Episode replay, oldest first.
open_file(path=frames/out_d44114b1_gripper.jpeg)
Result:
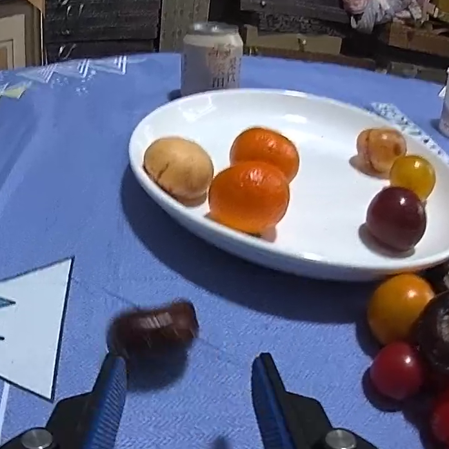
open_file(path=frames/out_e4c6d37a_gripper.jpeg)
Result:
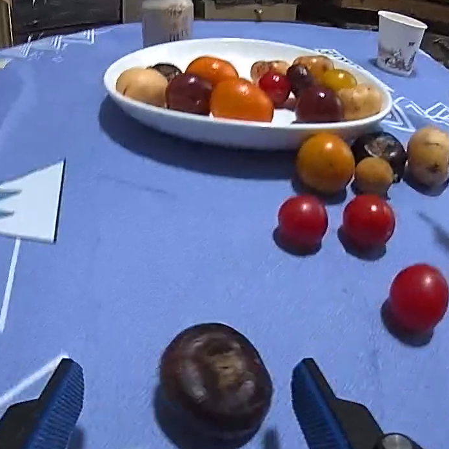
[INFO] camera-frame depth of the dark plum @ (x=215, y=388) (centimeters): 13
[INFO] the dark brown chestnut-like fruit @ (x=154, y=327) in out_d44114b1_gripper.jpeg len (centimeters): 4
